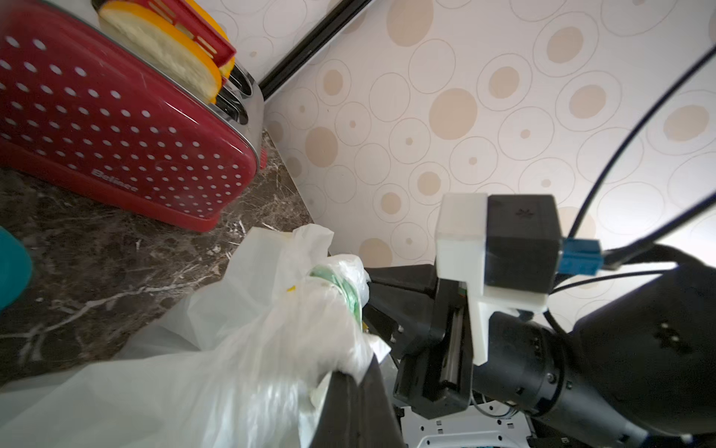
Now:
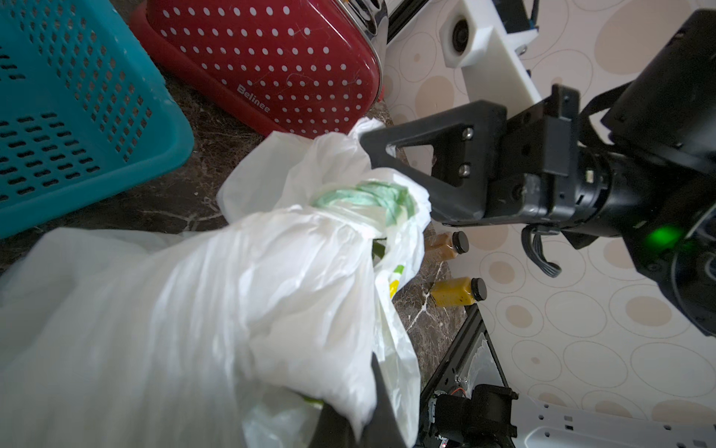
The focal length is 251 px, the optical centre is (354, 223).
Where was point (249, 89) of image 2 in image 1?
[108, 172]
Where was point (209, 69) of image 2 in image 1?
[50, 155]
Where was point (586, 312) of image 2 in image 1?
hidden
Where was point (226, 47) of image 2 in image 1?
[72, 138]
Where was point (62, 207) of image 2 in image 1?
out of view
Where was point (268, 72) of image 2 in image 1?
[131, 159]
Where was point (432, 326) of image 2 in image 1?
hidden
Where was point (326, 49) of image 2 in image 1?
[196, 143]
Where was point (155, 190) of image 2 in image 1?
out of view
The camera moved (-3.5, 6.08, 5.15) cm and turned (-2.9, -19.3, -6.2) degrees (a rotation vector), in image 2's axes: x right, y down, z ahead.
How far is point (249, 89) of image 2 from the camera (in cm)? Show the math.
In image 1: (108, 172)
Lens distortion: small, but non-square pixels can throw off triangulation
Estimated depth ≈ 31.4 cm
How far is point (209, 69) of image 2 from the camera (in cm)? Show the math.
In image 1: (50, 155)
Lens distortion: small, but non-square pixels can throw off triangulation
Estimated depth ≈ 30.2 cm
